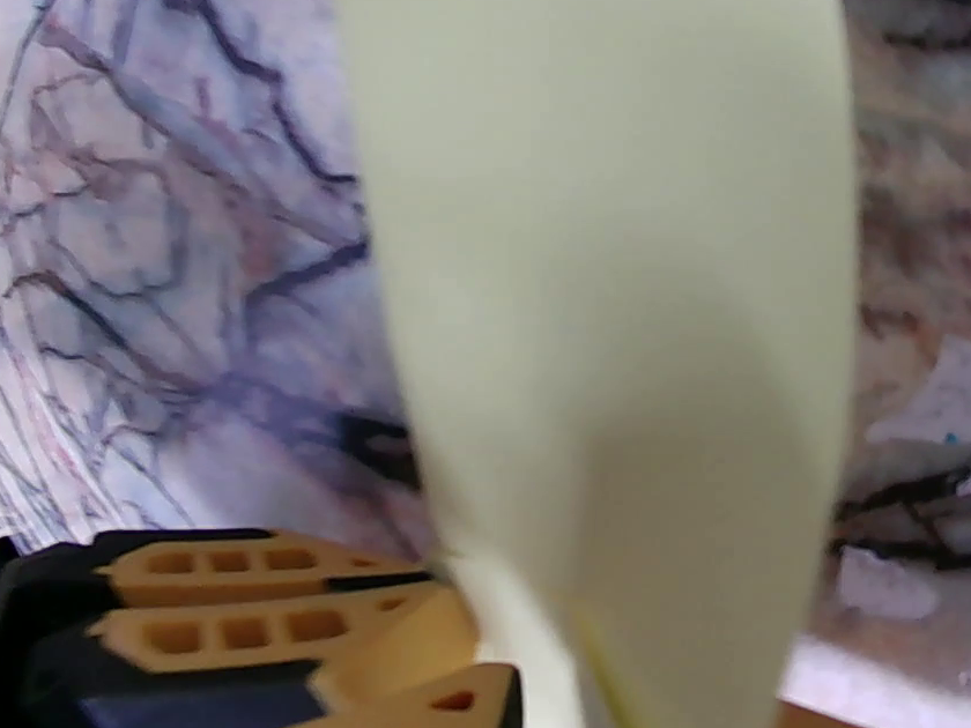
tool tip to the paper @ (595, 38) = 7.9 cm
